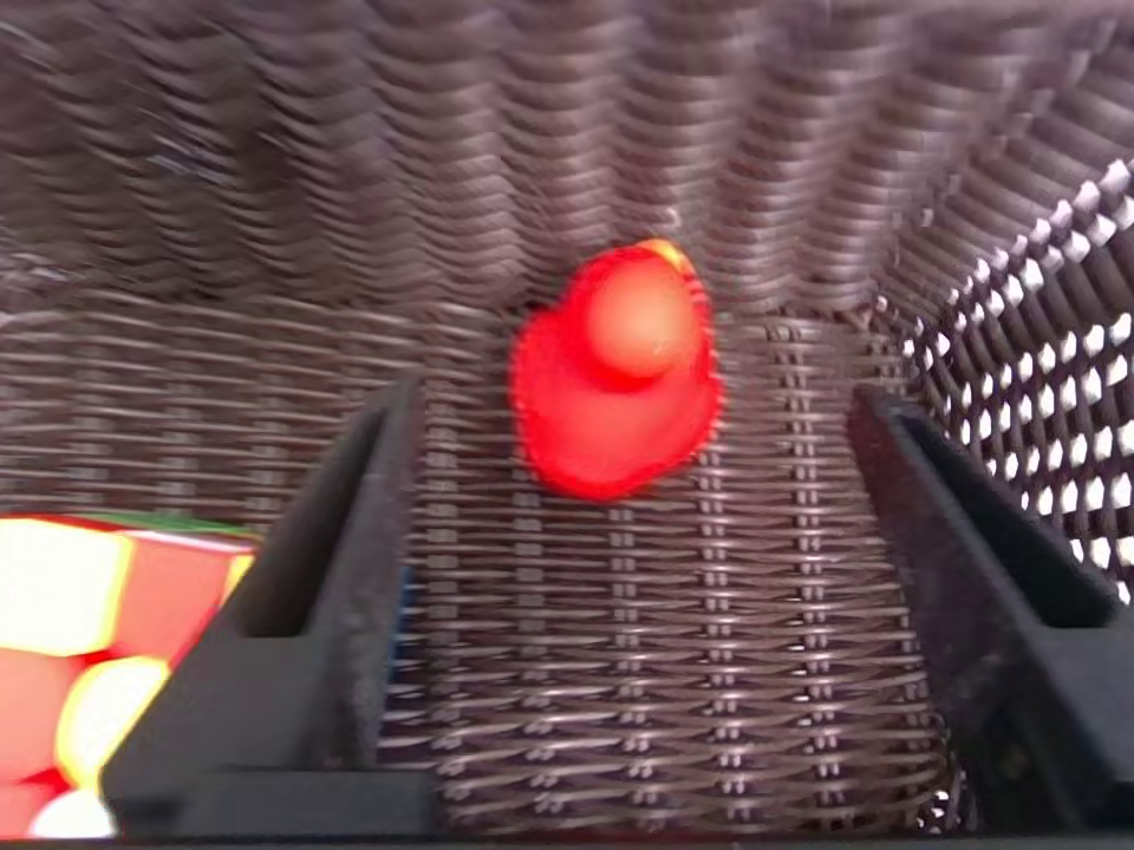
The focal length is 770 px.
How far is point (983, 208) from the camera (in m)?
0.159
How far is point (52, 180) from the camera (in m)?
0.155
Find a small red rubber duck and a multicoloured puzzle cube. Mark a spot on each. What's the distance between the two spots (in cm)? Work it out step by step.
Small red rubber duck: at (616, 379), depth ≈ 15.7 cm
Multicoloured puzzle cube: at (96, 588), depth ≈ 11.7 cm
Gap in the image plane ≈ 8.9 cm
Depth gap = 15.7 - 11.7 = 4.0 cm
Distance = √(gap in the image plane² + depth gap²) = √(8.9² + 4.0²) = 9.8 cm
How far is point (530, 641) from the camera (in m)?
0.183
